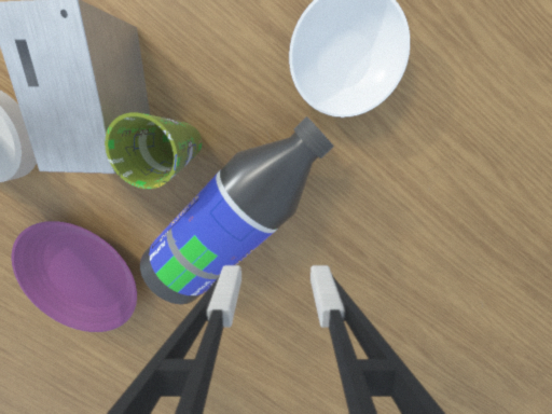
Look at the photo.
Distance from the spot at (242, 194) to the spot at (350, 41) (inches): 5.6
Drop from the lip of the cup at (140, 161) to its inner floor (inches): 2.6
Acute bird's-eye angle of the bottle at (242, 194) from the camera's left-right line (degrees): 45
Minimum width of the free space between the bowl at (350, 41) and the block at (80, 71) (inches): 4.9
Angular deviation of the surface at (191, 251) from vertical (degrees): 81
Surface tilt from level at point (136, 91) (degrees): 90
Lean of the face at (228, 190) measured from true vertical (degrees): 56
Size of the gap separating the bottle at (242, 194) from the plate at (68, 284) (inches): 1.8
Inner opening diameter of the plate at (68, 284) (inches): 5.4
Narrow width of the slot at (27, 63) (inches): 0.3
